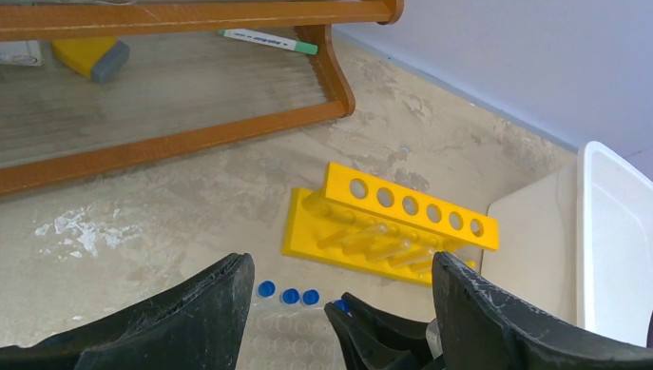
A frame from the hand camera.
### Give the depth of the spot at x=132, y=69 relative to the camera. Report lengths in inches.
17.3

### How far away from the viewer does the spot at x=500, y=71 sit? Report lengths in inches.
25.7

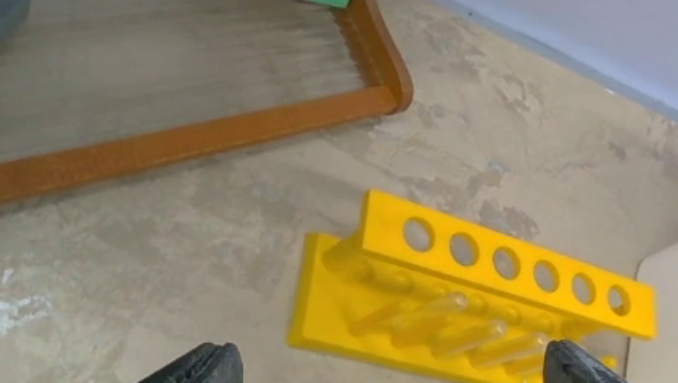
### Give the depth of the spot at x=192, y=153 relative to the camera. Report lengths in inches.
17.3

### How far away from the viewer does the spot at x=446, y=380 sit? Report lengths in inches.
18.9

